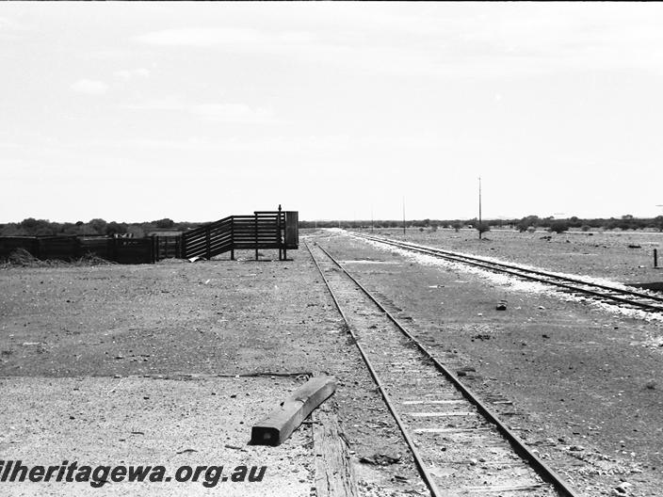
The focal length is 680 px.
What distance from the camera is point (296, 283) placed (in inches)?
959

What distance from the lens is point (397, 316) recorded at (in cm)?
1606

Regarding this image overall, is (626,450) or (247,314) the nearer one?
(626,450)

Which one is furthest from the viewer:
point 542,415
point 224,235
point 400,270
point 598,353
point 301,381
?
point 224,235

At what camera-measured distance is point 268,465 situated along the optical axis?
613 cm

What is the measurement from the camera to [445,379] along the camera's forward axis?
31.6 ft

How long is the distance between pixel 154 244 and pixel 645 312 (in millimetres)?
25076

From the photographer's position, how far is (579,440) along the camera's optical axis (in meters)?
7.00

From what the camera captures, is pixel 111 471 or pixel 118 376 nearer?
pixel 111 471

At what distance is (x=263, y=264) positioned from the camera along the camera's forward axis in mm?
34750

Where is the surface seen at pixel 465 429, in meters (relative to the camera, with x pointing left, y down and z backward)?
(-1.43, 1.94, -7.31)

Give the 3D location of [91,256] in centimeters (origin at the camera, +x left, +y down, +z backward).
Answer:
(1181, 40, -3375)

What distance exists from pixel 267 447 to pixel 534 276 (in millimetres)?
20811

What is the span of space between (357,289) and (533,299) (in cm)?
582

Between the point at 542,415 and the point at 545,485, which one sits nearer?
the point at 545,485

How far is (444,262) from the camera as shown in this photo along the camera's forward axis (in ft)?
116

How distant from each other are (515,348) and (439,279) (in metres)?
13.6

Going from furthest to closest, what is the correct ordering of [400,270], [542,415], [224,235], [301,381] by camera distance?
1. [224,235]
2. [400,270]
3. [301,381]
4. [542,415]

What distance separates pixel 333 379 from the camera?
351 inches

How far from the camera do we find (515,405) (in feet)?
27.3

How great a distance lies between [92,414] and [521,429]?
187 inches

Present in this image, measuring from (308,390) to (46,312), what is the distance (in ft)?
35.8

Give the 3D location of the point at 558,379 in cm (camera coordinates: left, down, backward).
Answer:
(-323, 187, -973)
